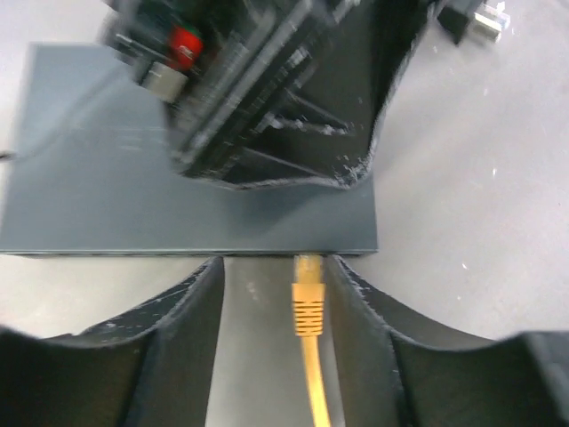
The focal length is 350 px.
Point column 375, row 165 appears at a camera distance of 7 inches.
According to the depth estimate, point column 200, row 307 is 4 inches from the camera.
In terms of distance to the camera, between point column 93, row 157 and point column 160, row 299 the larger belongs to point column 93, row 157.
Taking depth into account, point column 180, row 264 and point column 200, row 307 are 3 inches apart.
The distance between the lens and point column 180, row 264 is 7 inches.
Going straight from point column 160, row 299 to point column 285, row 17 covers 3 inches.
